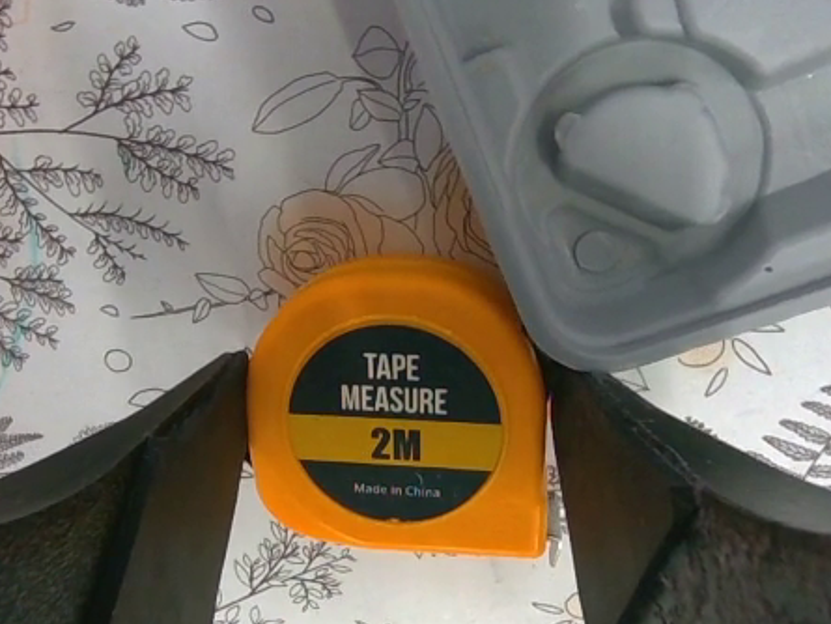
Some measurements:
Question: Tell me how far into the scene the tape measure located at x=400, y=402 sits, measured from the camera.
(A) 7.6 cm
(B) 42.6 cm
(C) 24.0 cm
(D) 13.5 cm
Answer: (D)

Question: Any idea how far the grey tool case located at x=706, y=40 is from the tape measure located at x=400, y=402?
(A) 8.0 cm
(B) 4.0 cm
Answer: (A)

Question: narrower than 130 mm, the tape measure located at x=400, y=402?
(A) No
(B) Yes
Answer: (B)

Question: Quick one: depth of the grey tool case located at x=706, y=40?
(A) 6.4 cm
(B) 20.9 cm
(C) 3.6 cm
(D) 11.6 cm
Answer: (D)

